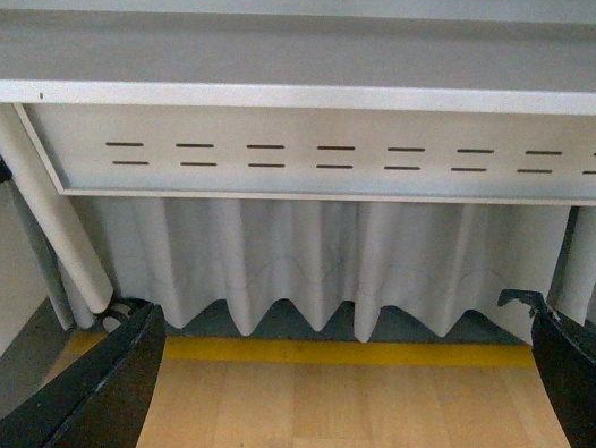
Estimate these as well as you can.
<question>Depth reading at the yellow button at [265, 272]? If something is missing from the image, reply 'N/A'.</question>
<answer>N/A</answer>
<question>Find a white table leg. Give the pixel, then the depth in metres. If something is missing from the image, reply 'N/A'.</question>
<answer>[40, 206], 0.596 metres</answer>
